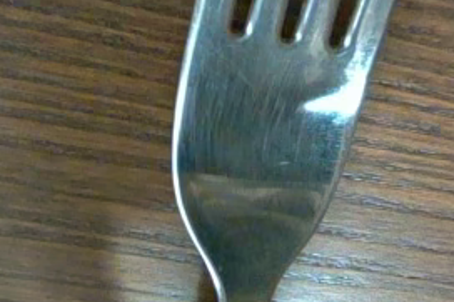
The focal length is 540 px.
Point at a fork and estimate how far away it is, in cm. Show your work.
Location: (269, 89)
Edges: (172, 159), (325, 207)
Size in the image = √((325 − 172)² + (207 − 159)²) = 160 px
Actual size ≈ 2.4 cm
Distance = focal length × actual size / size in the image = 540 × 2.4 / 160 = 8.1 cm
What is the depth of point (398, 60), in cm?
7.9
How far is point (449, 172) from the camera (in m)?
0.09
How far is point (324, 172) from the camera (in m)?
0.08
